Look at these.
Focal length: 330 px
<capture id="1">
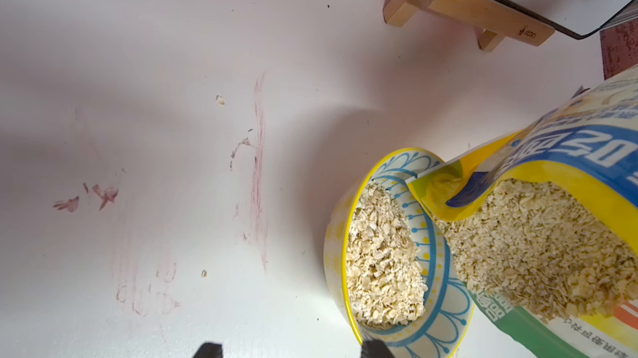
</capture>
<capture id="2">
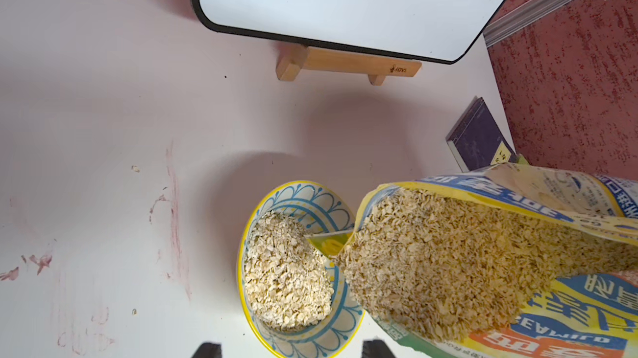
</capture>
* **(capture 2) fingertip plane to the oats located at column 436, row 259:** 9 cm
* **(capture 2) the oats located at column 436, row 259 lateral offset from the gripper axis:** right: 8 cm
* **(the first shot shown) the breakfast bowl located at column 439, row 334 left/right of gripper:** right
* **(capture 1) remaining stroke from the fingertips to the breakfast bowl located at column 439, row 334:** 7 cm
